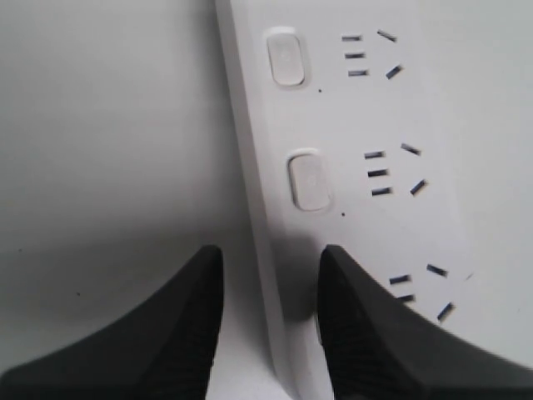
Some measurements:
Query: The power strip located at (366, 109): does the gripper go up or down in its camera picture to point straight at it?
Result: Up
Query: How far to the left or right of where the gripper is pointing is the power strip located at (366, 109)?
Result: 3.2 cm right
Query: gripper pushed 6 cm where it points... still short of the power strip located at (366, 109)? (Y/N)
Result: N
